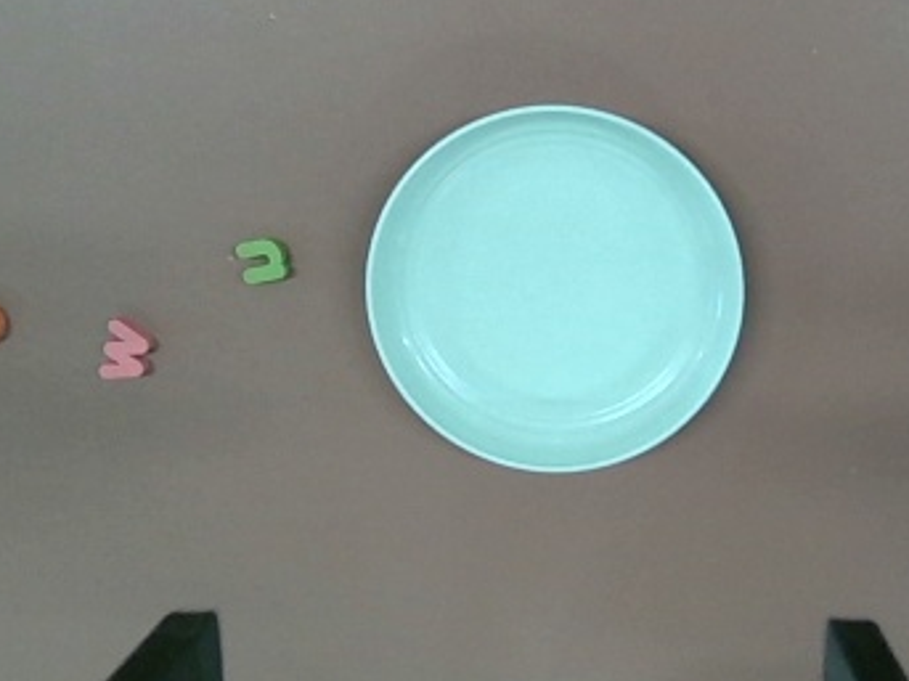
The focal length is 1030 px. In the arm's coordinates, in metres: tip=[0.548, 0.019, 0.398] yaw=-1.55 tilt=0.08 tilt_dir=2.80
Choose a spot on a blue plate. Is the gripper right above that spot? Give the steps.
Blue plate: at (555, 292)
Where the gripper would land: (594, 237)
Offset right in the image ≈ -0.022 m
Offset up in the image ≈ -0.030 m
Image right, in the arm's axes = (cos(yaw), sin(yaw)) = (cos(-1.55), sin(-1.55)) = (0.021, -1.000)
Image up, in the arm's axes = (-sin(yaw), cos(yaw)) = (1.000, 0.021)
Move = offset right × image right + offset up × image up = -0.022 × (0.021, -1.000) + (-0.030) × (1.000, 0.021) = (-0.030, 0.021) m
Target = tip + move = (0.548, 0.019) + (-0.030, 0.021) = (0.518, 0.040) m
Distance to move = √((-0.030)² + 0.021²) = 0.037 m
Lined up (within 0.02 m)? 0.037 ≥ 0.02, so no
